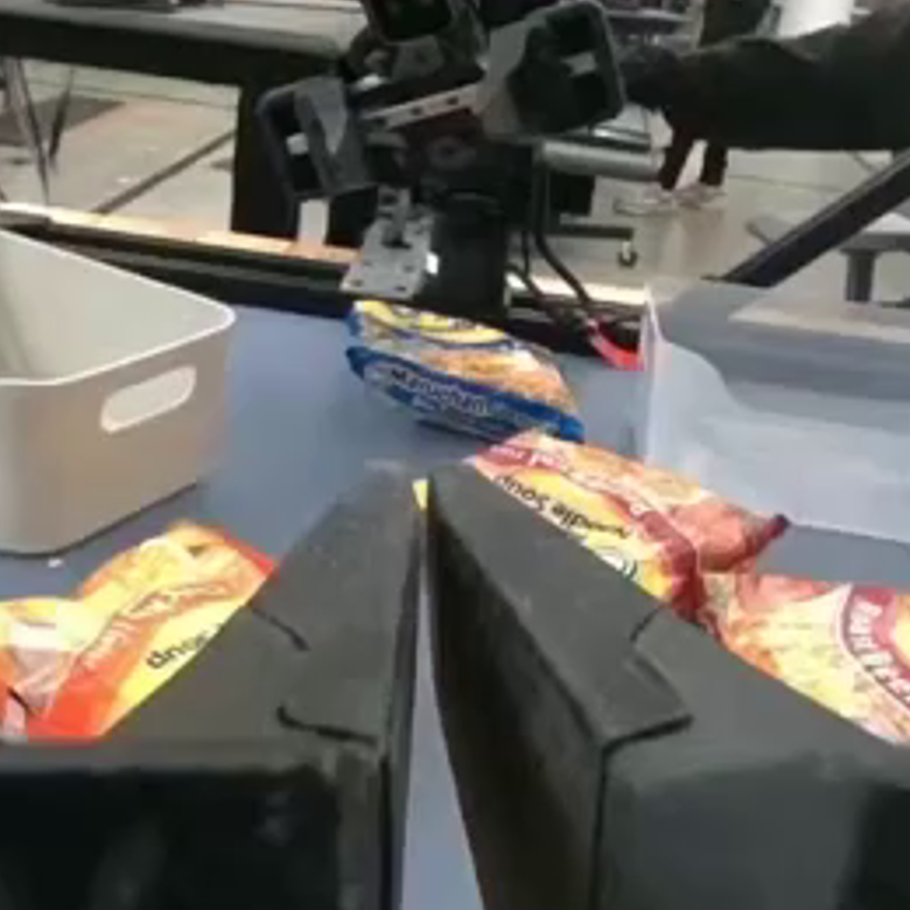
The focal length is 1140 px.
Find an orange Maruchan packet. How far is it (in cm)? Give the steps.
Pixel: (645, 516)
Endpoints: (479, 458), (733, 566)
Span in the image = √((733 − 479)² + (566 − 458)²) = 276 px
True span ≈ 11.4 cm
Depth = focal length × true span ÷ span in the image = 1140 × 11.4 ÷ 276 = 47.1 cm
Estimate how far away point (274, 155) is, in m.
0.619
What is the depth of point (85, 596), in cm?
38.0
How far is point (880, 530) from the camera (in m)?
0.543
